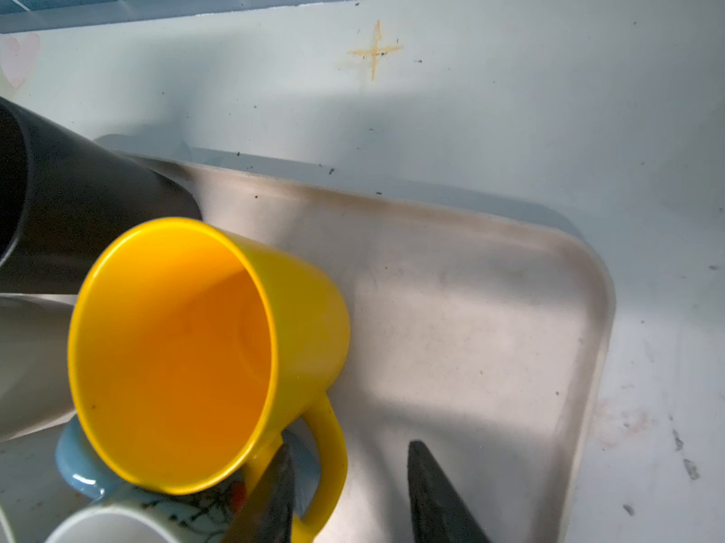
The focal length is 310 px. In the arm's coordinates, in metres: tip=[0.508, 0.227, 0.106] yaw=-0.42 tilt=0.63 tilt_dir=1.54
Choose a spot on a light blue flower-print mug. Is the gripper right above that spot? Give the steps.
Light blue flower-print mug: at (130, 515)
Spot straight below the gripper: (384, 395)
Gap right in the image ≈ -0.061 m
Gap up in the image ≈ -0.014 m
Image right, in the arm's axes = (cos(yaw), sin(yaw)) = (cos(-0.42), sin(-0.42)) = (0.913, -0.408)
Image up, in the arm's axes = (-sin(yaw), cos(yaw)) = (0.408, 0.913)
Move = gap right × image right + gap up × image up = -0.061 × (0.913, -0.408) + (-0.014) × (0.408, 0.913) = (-0.061, 0.012) m
Target = tip + move = (0.508, 0.227) + (-0.061, 0.012) = (0.447, 0.239) m
Distance to move = √((-0.061)² + 0.012²) = 0.062 m
Lined up (within 0.02 m)? 0.062 ≥ 0.02, so no
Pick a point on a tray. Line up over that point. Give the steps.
Tray: at (480, 298)
Spot straight below the gripper: (384, 395)
Gap right in the image ≈ 0.054 m
Gap up in the image ≈ 0.050 m
Image right, in the arm's axes = (cos(yaw), sin(yaw)) = (cos(-0.42), sin(-0.42)) = (0.913, -0.408)
Image up, in the arm's axes = (-sin(yaw), cos(yaw)) = (0.408, 0.913)
Move = gap right × image right + gap up × image up = 0.054 × (0.913, -0.408) + 0.050 × (0.408, 0.913) = (0.070, 0.024) m
Target = tip + move = (0.508, 0.227) + (0.070, 0.024) = (0.578, 0.251) m
Distance to move = √(0.070² + 0.024²) = 0.074 m
Lined up already (within 0.02 m)? 0.074 ≥ 0.02, so no
